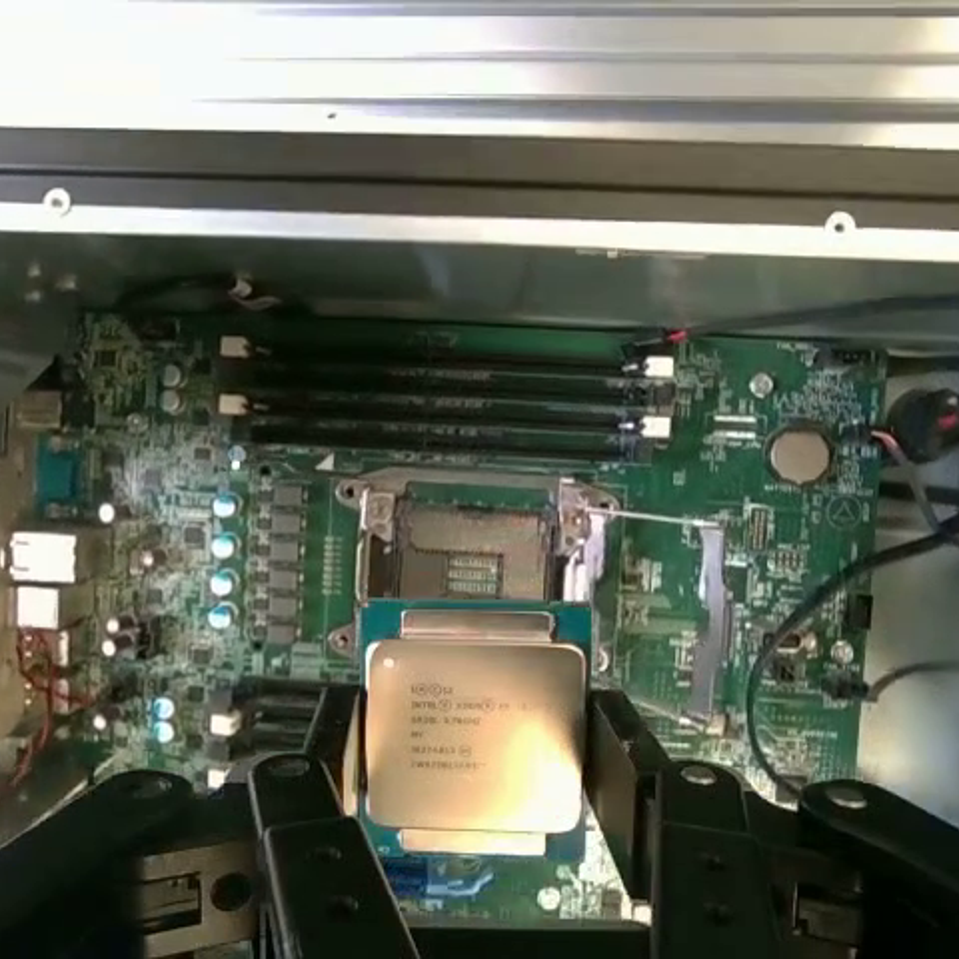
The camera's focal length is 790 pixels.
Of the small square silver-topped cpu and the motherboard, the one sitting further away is the motherboard.
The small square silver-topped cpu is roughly 3.8 cm across.
